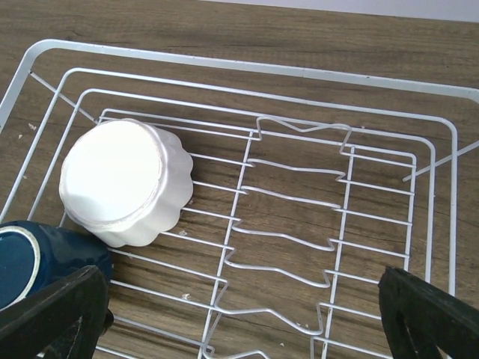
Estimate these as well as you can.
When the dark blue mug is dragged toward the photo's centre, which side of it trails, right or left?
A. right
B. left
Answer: B.
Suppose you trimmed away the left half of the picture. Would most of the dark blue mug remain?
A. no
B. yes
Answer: A.
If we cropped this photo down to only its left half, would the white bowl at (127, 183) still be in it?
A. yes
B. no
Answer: A.
